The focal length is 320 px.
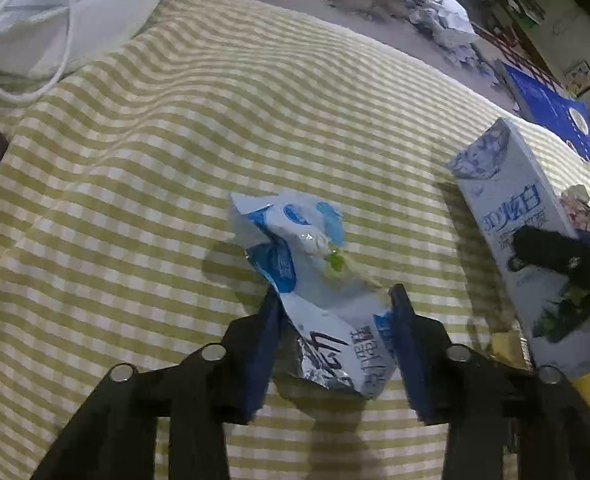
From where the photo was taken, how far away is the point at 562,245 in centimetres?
10.6

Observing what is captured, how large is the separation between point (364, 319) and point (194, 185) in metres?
0.093

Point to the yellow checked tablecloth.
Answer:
[157, 158]

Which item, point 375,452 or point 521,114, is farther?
point 521,114

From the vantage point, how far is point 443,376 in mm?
68

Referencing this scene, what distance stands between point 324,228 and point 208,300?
5.6 cm

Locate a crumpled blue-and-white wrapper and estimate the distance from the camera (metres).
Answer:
(316, 276), 0.109 metres

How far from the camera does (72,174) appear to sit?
0.117 meters

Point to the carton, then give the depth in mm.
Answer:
(514, 180), 134 mm

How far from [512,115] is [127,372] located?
14.63 inches

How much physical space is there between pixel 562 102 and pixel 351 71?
43.2cm

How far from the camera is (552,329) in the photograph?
0.115 metres

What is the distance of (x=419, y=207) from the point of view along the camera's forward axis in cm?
17.3

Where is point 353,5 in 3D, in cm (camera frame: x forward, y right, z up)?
(25.5, 5.3, 24.1)

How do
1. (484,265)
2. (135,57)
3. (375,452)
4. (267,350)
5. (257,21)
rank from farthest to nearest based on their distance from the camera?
(257,21) > (484,265) > (135,57) > (375,452) > (267,350)

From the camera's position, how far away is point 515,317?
165 millimetres

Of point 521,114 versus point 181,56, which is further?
point 521,114

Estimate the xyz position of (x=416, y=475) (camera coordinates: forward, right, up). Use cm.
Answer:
(11.6, 5.5, -12.0)

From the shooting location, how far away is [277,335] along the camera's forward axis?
0.337 ft

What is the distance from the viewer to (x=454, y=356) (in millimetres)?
72
